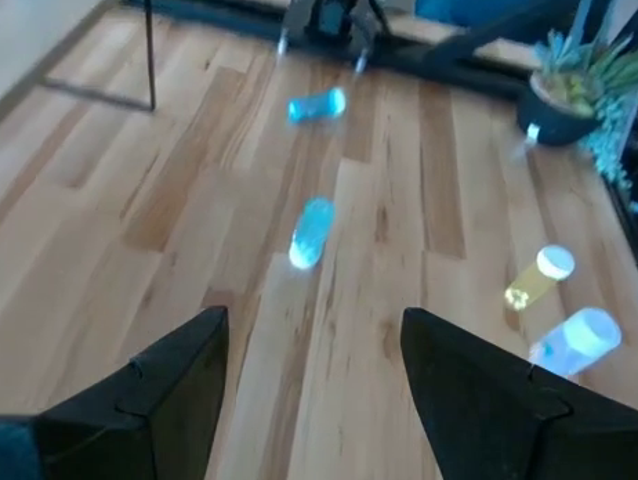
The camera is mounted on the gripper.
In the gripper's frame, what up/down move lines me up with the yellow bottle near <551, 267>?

Shift 7.4 centimetres down.

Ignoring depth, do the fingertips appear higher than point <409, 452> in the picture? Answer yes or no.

Yes.

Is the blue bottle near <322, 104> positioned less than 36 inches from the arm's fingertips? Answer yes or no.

yes

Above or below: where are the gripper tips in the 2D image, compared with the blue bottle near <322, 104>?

In the 2D image, the gripper tips are below the blue bottle near <322, 104>.

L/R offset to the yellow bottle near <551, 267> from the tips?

19.7 centimetres to the right, more or less.

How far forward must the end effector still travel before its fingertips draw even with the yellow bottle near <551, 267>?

Approx. 22.4 centimetres.

